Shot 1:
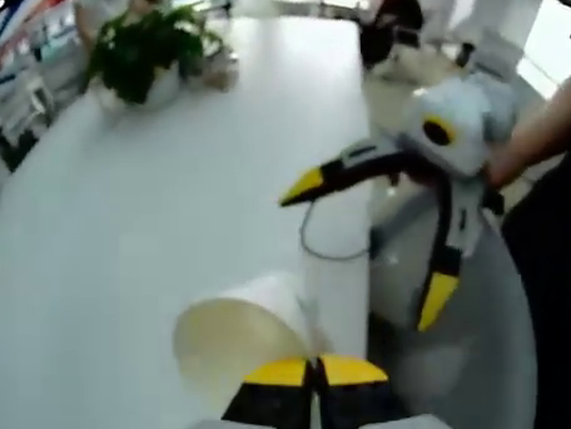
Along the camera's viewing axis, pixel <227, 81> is 69cm out.
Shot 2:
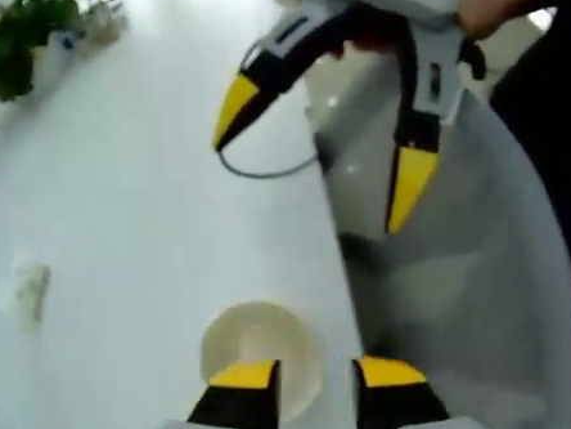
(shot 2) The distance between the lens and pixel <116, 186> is 30cm.
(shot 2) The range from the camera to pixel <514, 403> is 12cm.
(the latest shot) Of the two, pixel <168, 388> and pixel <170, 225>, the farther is pixel <170, 225>.
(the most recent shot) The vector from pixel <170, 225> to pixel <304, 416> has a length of 24cm.
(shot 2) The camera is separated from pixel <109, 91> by 38cm.
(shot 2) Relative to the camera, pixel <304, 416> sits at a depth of 21cm.
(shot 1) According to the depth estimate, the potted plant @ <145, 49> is 48cm from the camera.
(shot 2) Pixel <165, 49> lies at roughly 41cm from the camera.
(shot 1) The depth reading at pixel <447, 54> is 326cm.
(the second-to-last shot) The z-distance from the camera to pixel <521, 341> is 16cm.
